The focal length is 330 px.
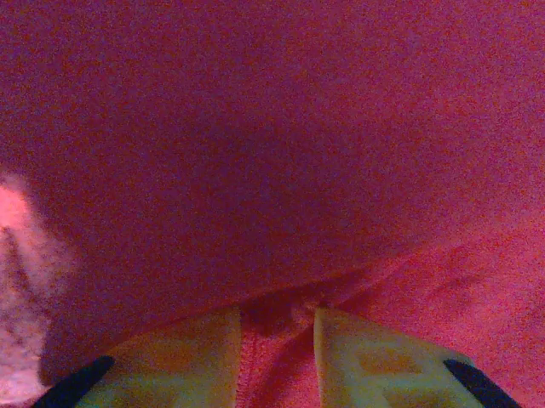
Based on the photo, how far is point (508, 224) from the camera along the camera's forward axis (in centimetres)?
9.0

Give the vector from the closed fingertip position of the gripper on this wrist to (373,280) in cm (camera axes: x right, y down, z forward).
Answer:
(2.7, -1.2, 0.1)

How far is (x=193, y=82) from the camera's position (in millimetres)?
82

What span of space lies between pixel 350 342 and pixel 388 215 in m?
0.036

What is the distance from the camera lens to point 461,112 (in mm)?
83

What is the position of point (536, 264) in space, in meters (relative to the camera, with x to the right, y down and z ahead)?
(0.075, 0.017, 0.092)

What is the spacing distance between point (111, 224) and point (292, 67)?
6.2 centimetres

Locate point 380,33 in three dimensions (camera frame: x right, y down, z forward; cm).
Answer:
(2.6, -4.1, 7.9)

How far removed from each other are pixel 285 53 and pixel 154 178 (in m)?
0.046

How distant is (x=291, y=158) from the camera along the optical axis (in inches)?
3.40

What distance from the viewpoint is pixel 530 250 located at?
91 mm

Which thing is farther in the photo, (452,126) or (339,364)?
(452,126)

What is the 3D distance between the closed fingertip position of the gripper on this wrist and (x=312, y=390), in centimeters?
2.9

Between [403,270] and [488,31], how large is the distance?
0.210 ft

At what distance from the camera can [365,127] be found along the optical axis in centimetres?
8.5

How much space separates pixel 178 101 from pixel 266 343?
7.2 cm

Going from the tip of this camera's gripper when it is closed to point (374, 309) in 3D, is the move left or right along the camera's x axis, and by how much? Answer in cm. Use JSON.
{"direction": "right", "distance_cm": 2.8}

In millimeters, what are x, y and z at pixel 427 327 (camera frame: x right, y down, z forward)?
(46, 37, 98)

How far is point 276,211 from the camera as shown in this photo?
0.293 ft

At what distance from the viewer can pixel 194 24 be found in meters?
0.079

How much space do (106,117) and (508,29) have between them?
100 millimetres

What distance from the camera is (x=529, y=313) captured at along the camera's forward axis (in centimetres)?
9.6

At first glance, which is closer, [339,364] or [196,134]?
[339,364]

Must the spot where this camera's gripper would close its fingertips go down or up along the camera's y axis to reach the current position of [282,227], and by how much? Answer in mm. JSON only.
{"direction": "up", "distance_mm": 28}

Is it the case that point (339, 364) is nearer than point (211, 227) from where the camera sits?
Yes
